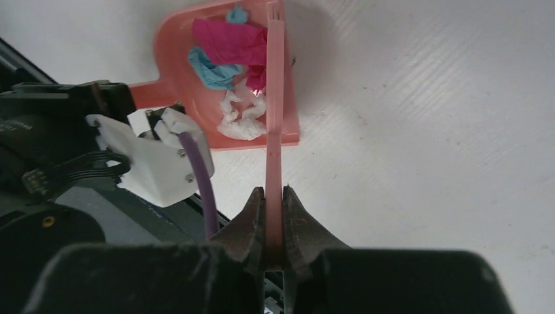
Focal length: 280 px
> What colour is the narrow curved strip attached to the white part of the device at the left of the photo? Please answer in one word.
Purple
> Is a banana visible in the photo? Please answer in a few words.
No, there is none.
> Work out how far the spot at pixel (275, 78) is from the camera's viewpoint.
Its depth is about 12.8 centimeters.
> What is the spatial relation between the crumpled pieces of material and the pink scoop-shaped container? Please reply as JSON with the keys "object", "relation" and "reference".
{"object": "crumpled pieces of material", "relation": "in", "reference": "pink scoop-shaped container"}
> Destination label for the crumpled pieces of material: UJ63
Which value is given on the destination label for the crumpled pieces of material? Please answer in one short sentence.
The destination label gives the value UJ63.
